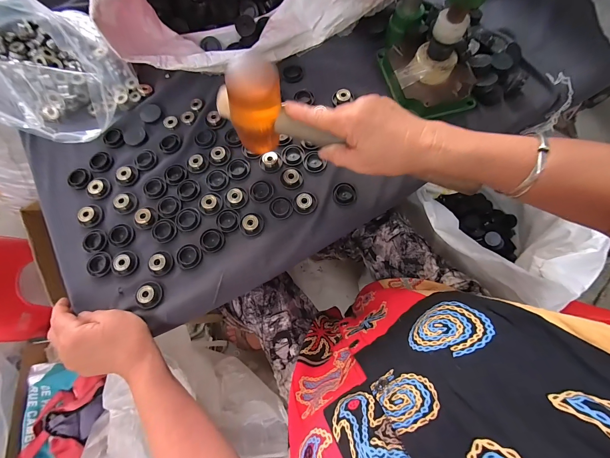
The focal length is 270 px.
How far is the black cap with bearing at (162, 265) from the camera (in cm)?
35.9
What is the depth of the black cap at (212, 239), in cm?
37.0
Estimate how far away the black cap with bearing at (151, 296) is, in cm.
34.8
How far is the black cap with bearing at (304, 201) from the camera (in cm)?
37.9
